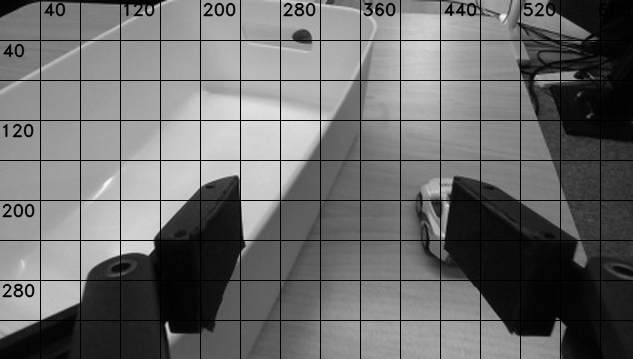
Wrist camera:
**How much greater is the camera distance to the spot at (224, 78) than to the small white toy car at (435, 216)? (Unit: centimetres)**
about 13.8cm

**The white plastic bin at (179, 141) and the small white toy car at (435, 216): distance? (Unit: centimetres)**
about 23.2cm

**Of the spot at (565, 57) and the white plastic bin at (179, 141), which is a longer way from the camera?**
the spot at (565, 57)

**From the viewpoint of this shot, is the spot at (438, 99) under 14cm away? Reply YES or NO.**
NO

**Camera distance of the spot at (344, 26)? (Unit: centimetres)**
about 26.9cm

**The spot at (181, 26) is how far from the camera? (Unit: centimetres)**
about 30.8cm

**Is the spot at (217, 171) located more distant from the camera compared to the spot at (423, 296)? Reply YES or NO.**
YES

